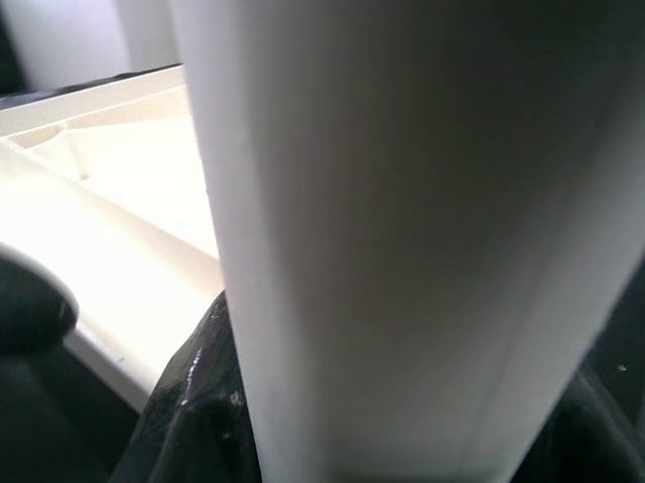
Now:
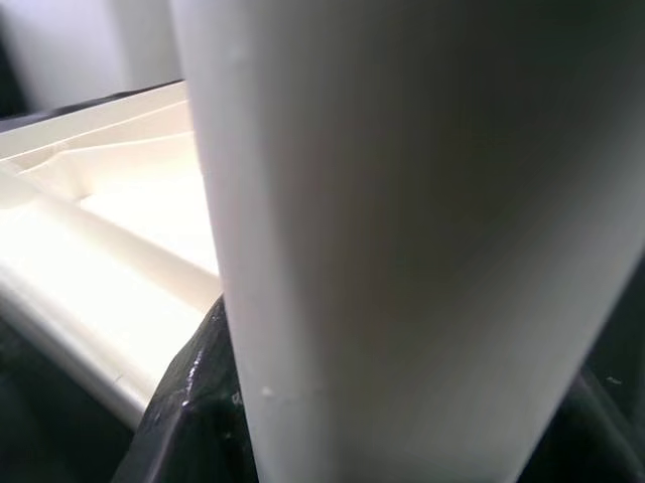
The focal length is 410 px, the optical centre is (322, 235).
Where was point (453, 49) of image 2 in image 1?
out of view
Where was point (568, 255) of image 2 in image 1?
out of view
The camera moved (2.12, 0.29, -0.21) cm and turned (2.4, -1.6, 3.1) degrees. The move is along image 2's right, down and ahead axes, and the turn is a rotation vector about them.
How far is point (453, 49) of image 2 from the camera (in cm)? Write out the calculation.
Same point in image 1: out of view, so can't triangulate
Depth ≈ 4.2 cm
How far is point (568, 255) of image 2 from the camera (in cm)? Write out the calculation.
Same point in image 1: out of view, so can't triangulate
Depth ≈ 5.5 cm
